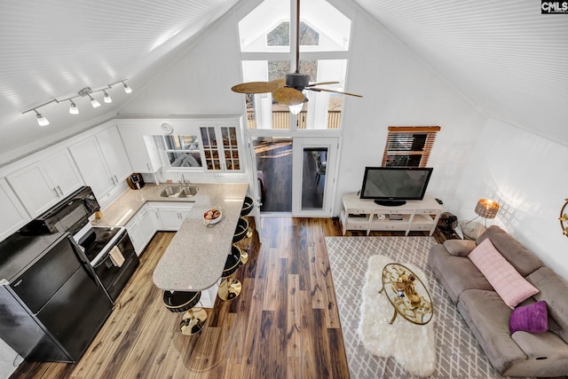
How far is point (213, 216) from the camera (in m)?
3.543
